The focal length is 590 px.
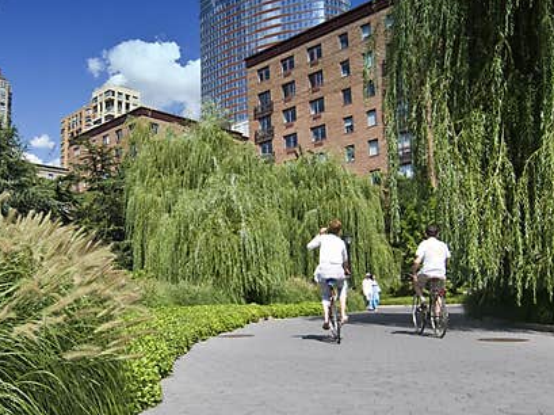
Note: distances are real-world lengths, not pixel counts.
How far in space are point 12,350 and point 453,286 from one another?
36.7 ft

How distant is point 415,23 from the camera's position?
43.4 ft

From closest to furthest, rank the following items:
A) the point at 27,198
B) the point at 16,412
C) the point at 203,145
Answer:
the point at 16,412 < the point at 203,145 < the point at 27,198

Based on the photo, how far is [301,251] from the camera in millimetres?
23805

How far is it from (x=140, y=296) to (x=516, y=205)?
865 centimetres

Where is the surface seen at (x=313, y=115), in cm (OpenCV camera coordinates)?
(307, -825, 5718)

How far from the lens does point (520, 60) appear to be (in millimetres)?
12701

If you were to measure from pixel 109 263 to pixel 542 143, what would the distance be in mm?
9177

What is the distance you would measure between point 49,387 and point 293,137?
56.5 metres

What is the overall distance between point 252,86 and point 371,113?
15718 mm

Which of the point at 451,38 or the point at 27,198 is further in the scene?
the point at 27,198

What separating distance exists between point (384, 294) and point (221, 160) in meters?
14.7

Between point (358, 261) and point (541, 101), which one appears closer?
point (541, 101)

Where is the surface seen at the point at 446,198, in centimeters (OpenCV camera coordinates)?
(319, -11, 1209)

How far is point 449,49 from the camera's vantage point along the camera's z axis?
12.8 m

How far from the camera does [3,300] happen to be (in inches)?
130

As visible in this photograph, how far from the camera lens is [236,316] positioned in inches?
551

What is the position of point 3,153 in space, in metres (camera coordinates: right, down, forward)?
(-15.75, -3.05, 32.83)

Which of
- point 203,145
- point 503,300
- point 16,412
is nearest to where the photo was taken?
point 16,412

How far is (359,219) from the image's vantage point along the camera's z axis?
24.6 m

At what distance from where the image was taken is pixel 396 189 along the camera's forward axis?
45.5 ft

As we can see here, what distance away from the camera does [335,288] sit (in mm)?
11223

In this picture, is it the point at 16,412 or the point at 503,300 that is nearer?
the point at 16,412
